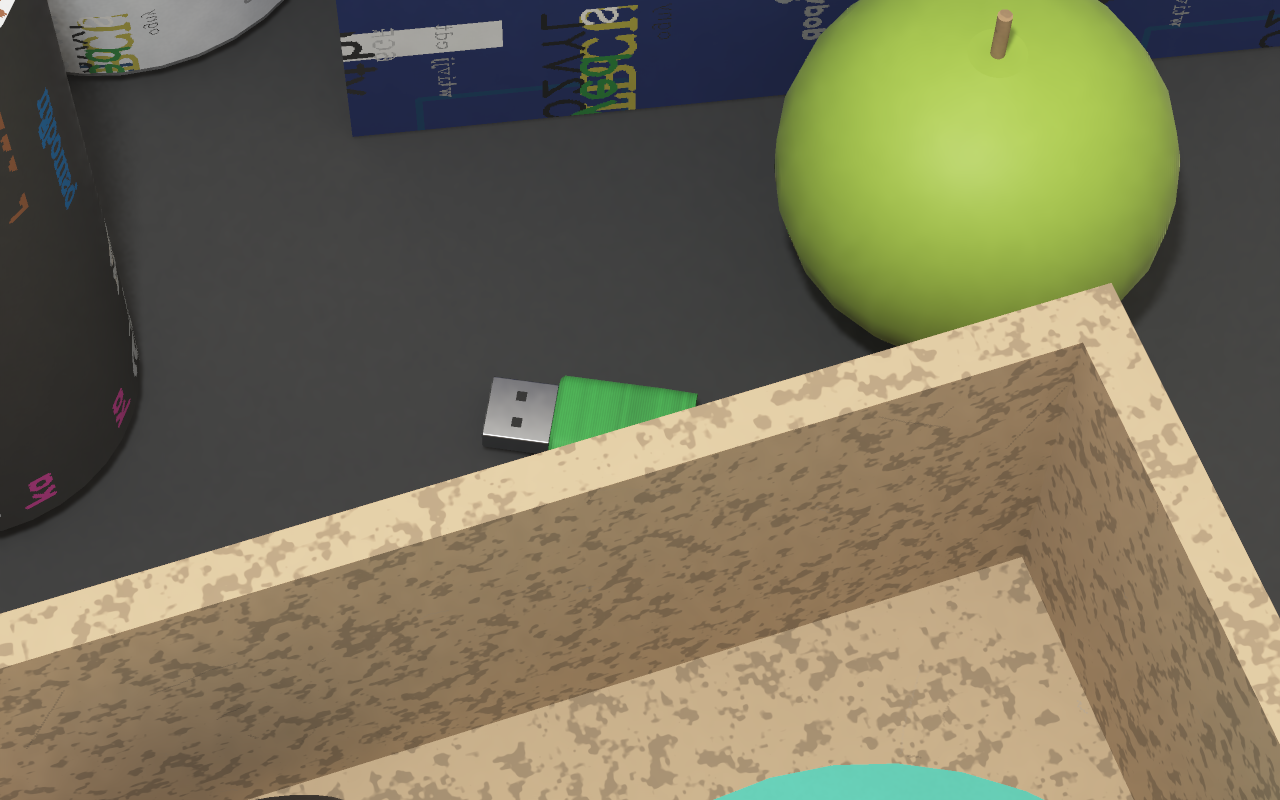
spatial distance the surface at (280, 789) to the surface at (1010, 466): 13.0 cm.
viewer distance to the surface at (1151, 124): 49.0 cm.
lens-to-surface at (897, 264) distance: 48.6 cm.
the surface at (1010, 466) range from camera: 47.3 cm.
